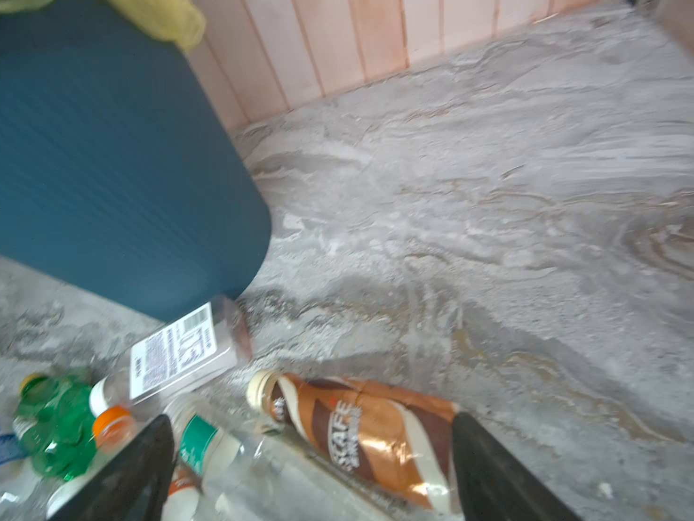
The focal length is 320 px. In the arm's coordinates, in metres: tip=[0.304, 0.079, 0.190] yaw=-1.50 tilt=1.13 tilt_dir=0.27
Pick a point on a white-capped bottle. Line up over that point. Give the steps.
White-capped bottle: pixel (202, 345)
Going straight down, the gripper lands at: (382, 459)
Gap right in the picture: about -0.156 m
Gap up in the picture: about 0.089 m
Picture right, in the arm's axes = (cos(yaw), sin(yaw)) = (cos(-1.50), sin(-1.50)) = (0.071, -0.997)
Picture up, in the arm's axes = (-sin(yaw), cos(yaw)) = (0.997, 0.071)
Move = gap right * picture right + gap up * picture up = -0.156 * (0.071, -0.997) + 0.089 * (0.997, 0.071) = (0.078, 0.162) m
Target = tip + move = (0.304, 0.079) + (0.078, 0.162) = (0.382, 0.241) m
Length of the move = sqrt(0.078^2 + 0.162^2) = 0.180 m
Lined up already (within 0.02 m)? 0.180 >= 0.02, so no
